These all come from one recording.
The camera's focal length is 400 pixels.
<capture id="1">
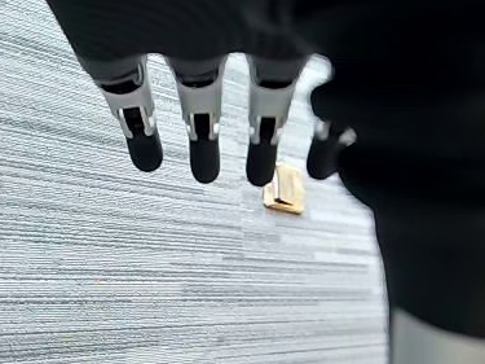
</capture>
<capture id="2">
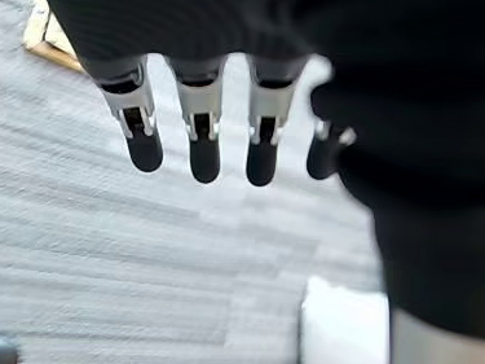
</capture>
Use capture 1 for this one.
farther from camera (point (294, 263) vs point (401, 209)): point (294, 263)
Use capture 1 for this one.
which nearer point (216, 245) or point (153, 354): point (153, 354)
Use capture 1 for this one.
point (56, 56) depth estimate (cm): 72.8
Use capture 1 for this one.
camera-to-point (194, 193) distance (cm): 79.1
